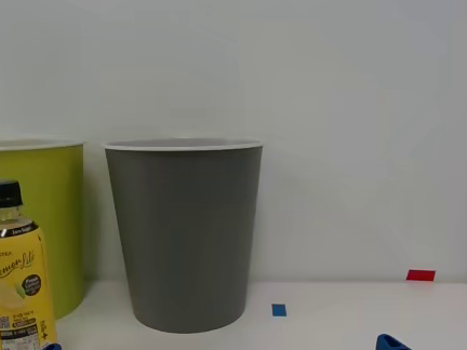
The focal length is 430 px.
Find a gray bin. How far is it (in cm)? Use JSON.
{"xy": [186, 229], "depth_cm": 48.4}
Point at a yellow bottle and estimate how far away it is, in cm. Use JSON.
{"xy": [10, 260], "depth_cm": 36.1}
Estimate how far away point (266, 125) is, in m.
0.628
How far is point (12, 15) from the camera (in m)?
0.586
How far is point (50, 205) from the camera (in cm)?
51.0
